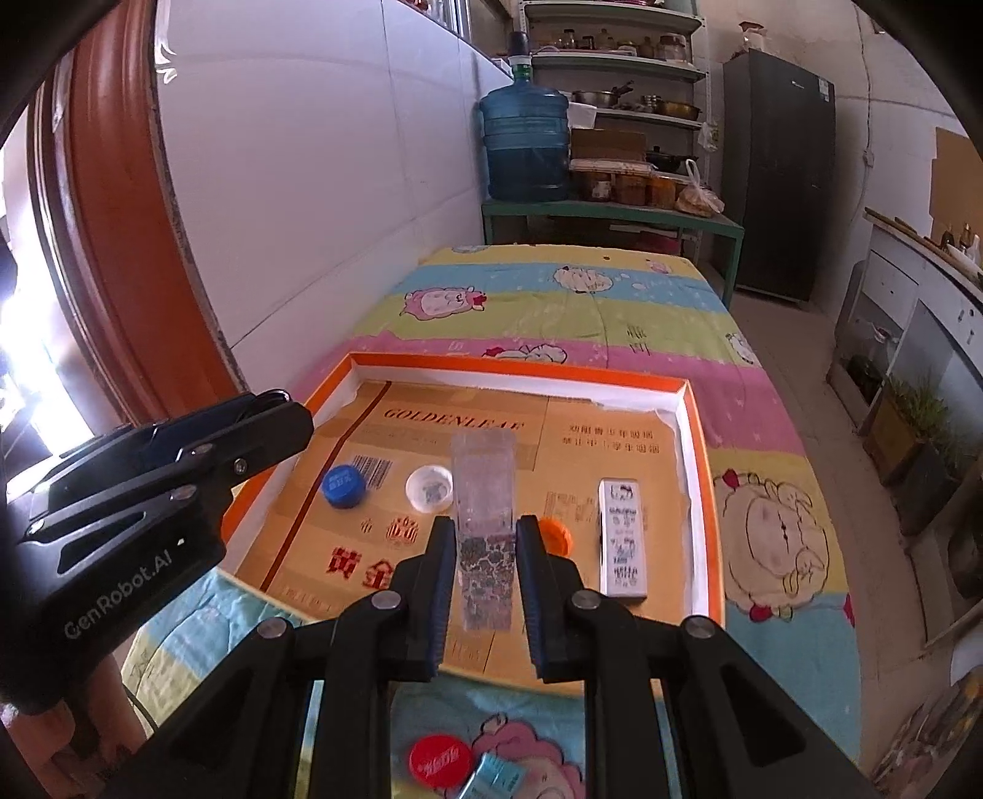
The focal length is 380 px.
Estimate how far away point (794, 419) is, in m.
0.975
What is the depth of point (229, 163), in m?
0.222
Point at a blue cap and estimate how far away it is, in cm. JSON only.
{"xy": [343, 486], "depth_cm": 23.5}
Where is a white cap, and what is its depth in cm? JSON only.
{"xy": [429, 487], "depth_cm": 23.5}
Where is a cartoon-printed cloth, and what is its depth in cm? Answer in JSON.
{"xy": [781, 523], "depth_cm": 20.1}
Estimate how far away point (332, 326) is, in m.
0.442
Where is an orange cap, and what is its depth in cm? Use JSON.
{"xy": [556, 533], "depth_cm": 20.4}
